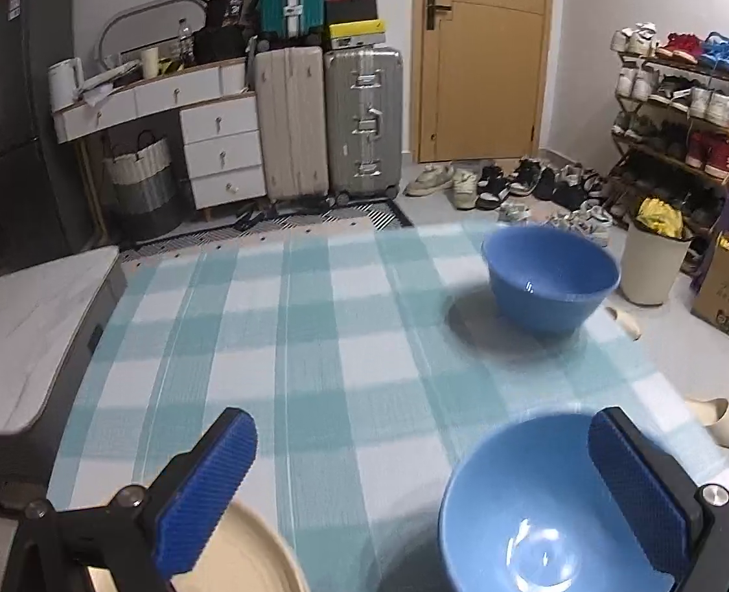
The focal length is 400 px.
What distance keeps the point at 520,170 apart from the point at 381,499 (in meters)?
1.990

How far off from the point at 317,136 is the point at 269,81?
0.333 metres

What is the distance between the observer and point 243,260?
60.4 centimetres

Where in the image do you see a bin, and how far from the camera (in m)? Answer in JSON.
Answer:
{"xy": [652, 259], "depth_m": 1.013}

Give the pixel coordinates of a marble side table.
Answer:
(17,337)

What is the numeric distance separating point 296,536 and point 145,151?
1733 mm

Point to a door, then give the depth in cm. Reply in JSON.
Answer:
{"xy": [484, 13], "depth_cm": 181.5}

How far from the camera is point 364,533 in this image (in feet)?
0.871

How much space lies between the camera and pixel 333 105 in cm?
157.8

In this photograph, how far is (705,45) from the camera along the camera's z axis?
852 millimetres

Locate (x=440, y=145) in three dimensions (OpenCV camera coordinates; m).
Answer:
(0.444, -0.924, 2.281)

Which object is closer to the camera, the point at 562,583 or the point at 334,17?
the point at 562,583

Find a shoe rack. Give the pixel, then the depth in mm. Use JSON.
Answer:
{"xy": [685, 123], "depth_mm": 1148}

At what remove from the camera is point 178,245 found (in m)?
1.624

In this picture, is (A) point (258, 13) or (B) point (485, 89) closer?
(A) point (258, 13)

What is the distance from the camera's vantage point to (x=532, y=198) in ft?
6.083

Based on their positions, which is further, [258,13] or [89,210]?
[89,210]

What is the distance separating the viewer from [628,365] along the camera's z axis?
1.230ft

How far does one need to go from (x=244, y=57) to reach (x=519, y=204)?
1.316 m

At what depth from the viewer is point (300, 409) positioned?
37.2 cm

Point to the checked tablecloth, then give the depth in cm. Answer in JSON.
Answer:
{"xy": [309, 317], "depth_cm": 48.3}

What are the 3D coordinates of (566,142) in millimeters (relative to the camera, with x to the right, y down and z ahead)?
(1263, -1001, 2176)
